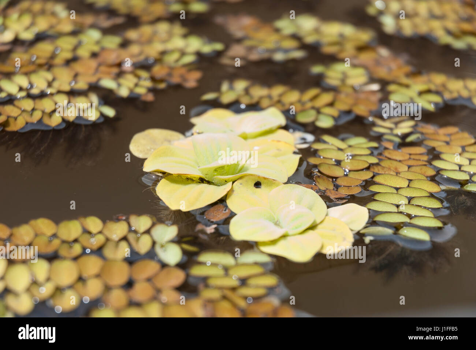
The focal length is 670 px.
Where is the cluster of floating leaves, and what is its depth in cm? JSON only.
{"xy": [245, 183], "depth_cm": 31.7}
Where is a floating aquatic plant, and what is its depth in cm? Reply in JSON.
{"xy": [298, 100], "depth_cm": 39.6}
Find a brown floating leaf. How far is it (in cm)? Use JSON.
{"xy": [169, 278], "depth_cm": 28.3}
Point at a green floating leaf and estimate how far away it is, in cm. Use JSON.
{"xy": [217, 257], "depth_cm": 29.3}
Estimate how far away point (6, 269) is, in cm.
28.3
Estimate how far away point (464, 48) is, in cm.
44.1
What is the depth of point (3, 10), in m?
0.430
